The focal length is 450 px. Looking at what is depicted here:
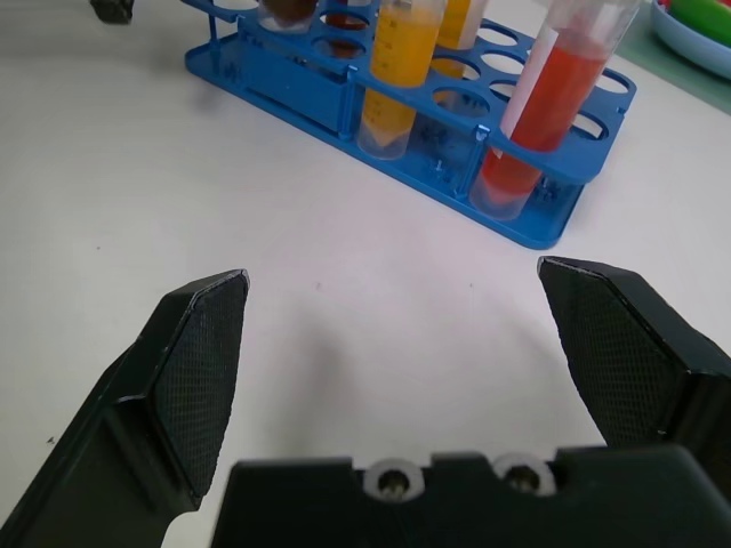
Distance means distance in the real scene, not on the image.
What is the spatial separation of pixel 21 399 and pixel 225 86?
0.643 feet

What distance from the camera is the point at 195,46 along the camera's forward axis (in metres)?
0.290

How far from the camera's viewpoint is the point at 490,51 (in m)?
0.267

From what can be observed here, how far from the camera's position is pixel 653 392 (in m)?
0.065

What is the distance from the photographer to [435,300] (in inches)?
7.54

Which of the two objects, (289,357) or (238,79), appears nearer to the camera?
(289,357)

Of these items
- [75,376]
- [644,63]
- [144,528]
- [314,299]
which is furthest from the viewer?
[644,63]

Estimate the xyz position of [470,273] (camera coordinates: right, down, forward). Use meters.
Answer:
(0.051, 0.000, 0.207)

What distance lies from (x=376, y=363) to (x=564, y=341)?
0.275ft

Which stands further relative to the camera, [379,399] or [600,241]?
[600,241]

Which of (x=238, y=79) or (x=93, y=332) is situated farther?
(x=238, y=79)

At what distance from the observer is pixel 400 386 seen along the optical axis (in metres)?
0.162

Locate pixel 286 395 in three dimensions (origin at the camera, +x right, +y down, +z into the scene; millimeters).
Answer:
(-24, 41, 151)

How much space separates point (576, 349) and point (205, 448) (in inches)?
2.77

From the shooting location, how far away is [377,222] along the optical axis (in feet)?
0.715

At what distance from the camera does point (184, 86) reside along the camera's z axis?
0.849 ft

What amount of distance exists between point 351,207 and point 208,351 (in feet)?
0.497

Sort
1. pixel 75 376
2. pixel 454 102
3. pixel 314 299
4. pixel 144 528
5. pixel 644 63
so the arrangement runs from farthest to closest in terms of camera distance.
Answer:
pixel 644 63 > pixel 454 102 > pixel 314 299 > pixel 75 376 > pixel 144 528

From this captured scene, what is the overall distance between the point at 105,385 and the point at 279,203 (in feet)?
0.520

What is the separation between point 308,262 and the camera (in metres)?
0.191

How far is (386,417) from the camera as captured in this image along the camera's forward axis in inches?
6.03

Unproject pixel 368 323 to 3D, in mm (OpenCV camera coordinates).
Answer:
(4, 20, 177)

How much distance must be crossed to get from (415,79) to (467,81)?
33 mm
